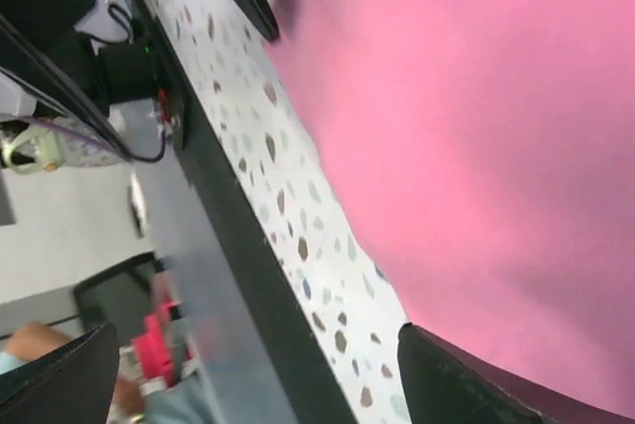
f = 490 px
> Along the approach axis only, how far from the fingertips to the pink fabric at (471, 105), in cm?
5.6cm.
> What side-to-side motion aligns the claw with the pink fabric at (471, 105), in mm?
Right 67mm.
